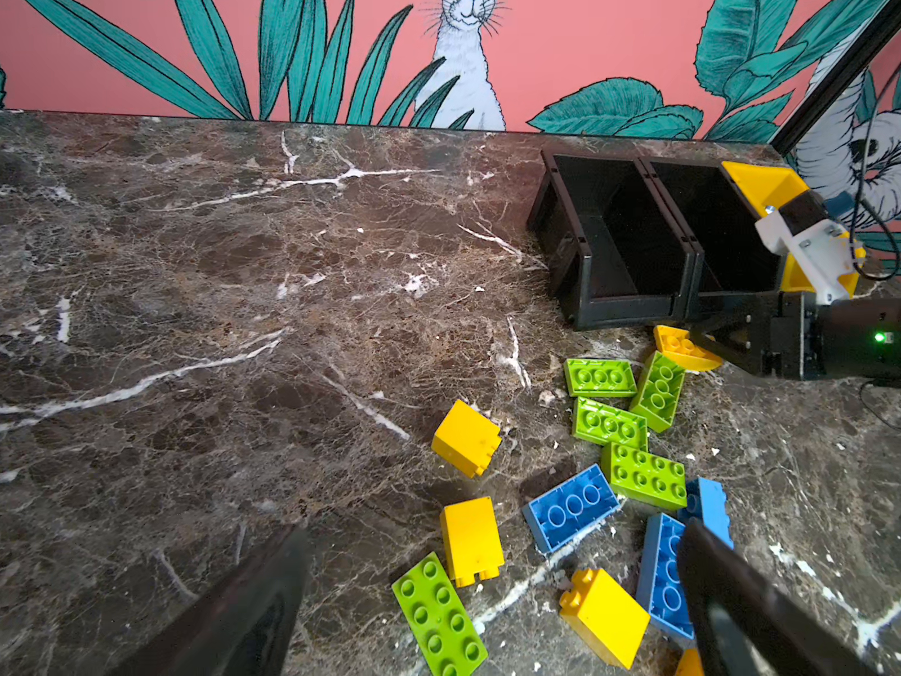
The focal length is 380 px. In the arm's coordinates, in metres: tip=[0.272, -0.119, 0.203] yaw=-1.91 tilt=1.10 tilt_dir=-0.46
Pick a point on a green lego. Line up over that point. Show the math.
Green lego: pixel (429, 601)
Spot straight below the gripper: (421, 589)
Offset right in the image ≈ 0.005 m
Offset up in the image ≈ -0.006 m
Image right, in the arm's axes = (cos(yaw), sin(yaw)) = (cos(-1.91), sin(-1.91)) = (-0.333, -0.943)
Image up, in the arm's axes = (-sin(yaw), cos(yaw)) = (0.943, -0.333)
Move = offset right * image right + offset up * image up = 0.005 * (-0.333, -0.943) + (-0.006) * (0.943, -0.333) = (-0.007, -0.003) m
Target = tip + move = (0.272, -0.119) + (-0.007, -0.003) = (0.265, -0.122) m
Length of the move = sqrt((-0.007)^2 + (-0.003)^2) = 0.008 m
Lined up already (within 0.02 m)? 0.008 < 0.02, so yes
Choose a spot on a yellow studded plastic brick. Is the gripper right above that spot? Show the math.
Yellow studded plastic brick: pixel (602, 611)
Spot straight below the gripper: (421, 589)
Offset right in the image ≈ 0.110 m
Offset up in the image ≈ -0.012 m
Image right, in the arm's axes = (cos(yaw), sin(yaw)) = (cos(-1.91), sin(-1.91)) = (-0.333, -0.943)
Image up, in the arm's axes = (-sin(yaw), cos(yaw)) = (0.943, -0.333)
Move = offset right * image right + offset up * image up = 0.110 * (-0.333, -0.943) + (-0.012) * (0.943, -0.333) = (-0.048, -0.100) m
Target = tip + move = (0.272, -0.119) + (-0.048, -0.100) = (0.224, -0.219) m
Length of the move = sqrt((-0.048)^2 + (-0.100)^2) = 0.111 m
Lined up (within 0.02 m)? 0.111 >= 0.02, so no
